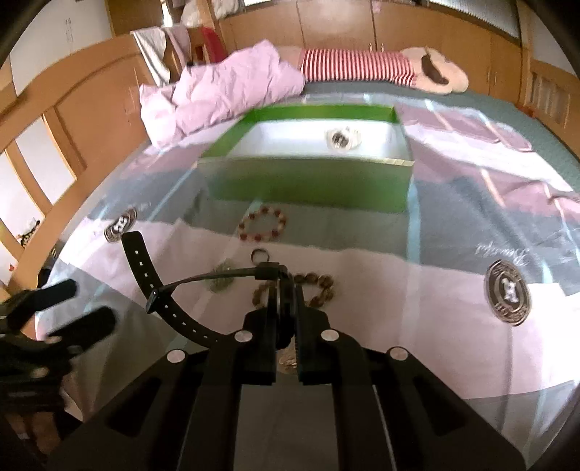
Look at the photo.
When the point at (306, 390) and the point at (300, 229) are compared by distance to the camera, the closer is the point at (306, 390).
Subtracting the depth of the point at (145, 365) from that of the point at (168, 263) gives eight centimetres.
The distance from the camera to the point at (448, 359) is thirteen centimetres.
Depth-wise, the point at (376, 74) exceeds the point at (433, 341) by fifty-seven centimetres.
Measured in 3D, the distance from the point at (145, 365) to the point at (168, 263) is thirteen centimetres.
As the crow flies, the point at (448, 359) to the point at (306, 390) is twelve centimetres.
